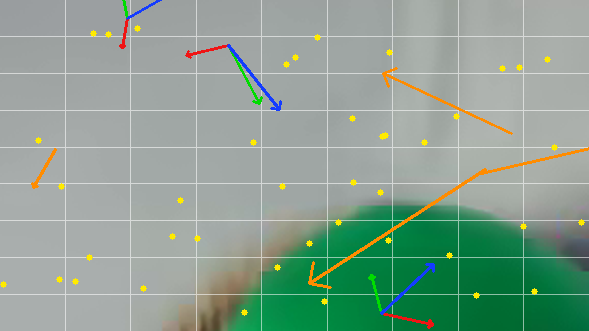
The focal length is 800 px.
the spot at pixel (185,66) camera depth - 441mm
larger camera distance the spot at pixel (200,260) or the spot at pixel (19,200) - the spot at pixel (19,200)
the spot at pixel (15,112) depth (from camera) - 524mm
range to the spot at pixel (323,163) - 374mm
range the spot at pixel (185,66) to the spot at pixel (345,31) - 102mm
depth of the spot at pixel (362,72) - 375mm
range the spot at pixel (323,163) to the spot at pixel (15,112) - 258mm
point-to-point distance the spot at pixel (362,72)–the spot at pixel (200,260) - 123mm
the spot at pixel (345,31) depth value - 386mm
